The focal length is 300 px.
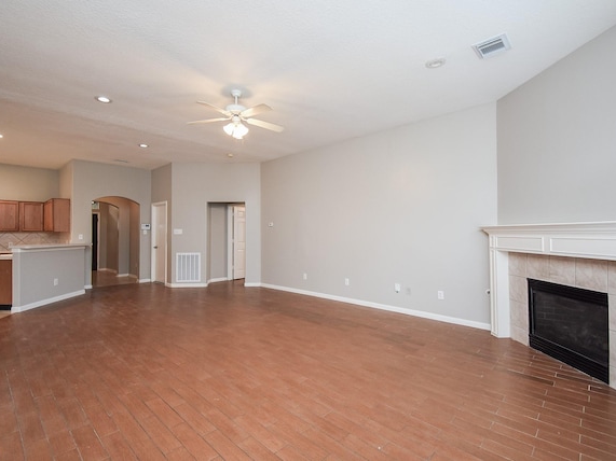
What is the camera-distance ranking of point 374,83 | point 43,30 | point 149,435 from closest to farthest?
point 149,435, point 43,30, point 374,83

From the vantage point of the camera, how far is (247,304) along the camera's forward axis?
5491 millimetres

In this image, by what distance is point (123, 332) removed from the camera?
12.8 ft

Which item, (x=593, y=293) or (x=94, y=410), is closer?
(x=94, y=410)

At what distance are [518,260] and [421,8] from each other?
9.78ft

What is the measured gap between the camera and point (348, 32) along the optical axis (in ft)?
8.53

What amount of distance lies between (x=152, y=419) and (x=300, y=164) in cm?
522

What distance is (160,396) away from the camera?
92.9 inches

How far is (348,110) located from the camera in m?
4.24

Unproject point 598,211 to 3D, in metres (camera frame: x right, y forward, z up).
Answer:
(2.61, 2.79, 0.17)

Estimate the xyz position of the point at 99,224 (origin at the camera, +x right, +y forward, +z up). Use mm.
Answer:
(-7270, 10349, 206)

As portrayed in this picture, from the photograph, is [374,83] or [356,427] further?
[374,83]

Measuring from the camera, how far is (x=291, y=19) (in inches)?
95.6

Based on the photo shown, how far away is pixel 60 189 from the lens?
7569 millimetres

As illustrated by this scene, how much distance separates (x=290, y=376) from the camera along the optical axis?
276 cm

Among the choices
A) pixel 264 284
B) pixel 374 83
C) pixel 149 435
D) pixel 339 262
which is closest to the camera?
pixel 149 435

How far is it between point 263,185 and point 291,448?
5.98 m

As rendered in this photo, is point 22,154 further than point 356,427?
Yes

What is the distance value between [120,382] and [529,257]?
442 centimetres

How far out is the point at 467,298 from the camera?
4.25m

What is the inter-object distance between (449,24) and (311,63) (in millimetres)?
1245

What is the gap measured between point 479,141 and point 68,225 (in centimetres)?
829

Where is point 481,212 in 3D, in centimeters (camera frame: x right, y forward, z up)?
(234, 414, 24)
